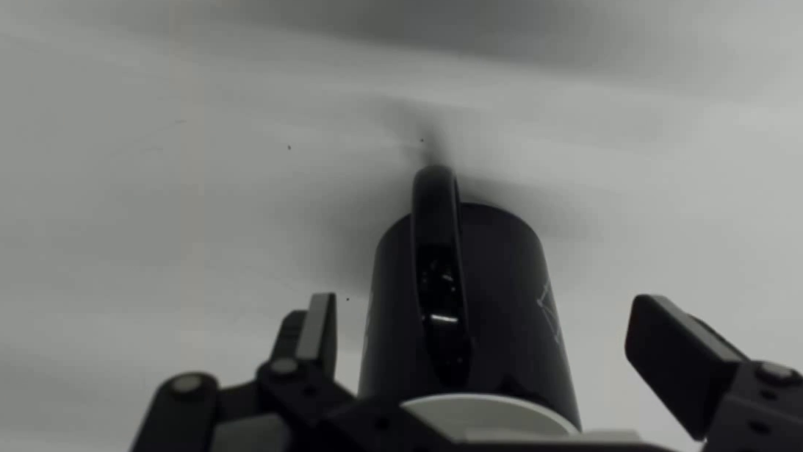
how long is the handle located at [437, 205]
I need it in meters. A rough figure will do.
Somewhere around 0.08 meters.
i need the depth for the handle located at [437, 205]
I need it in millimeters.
Roughly 185 millimeters from the viewpoint.
